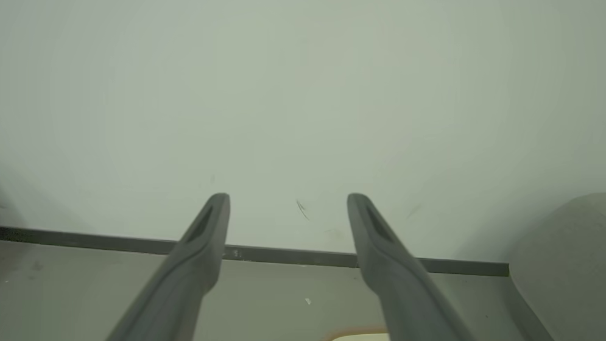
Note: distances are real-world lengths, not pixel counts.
How far would I have to move to get from the spot at pixel (67, 302) to the spot at pixel (285, 116) in a straight line? No need to be exact.
610 mm
I want to know how far the spot at pixel (67, 302) is from the camera. No need to be exact.
616 mm
Which object lies further away from the lens, the spot at pixel (285, 116) or the spot at pixel (369, 25)?
The spot at pixel (285, 116)
